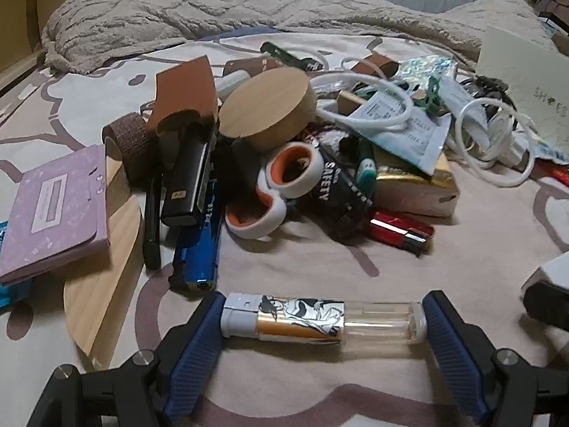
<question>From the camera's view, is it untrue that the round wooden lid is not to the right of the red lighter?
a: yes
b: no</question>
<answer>b</answer>
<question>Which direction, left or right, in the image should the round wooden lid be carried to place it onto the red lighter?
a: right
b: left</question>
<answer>a</answer>
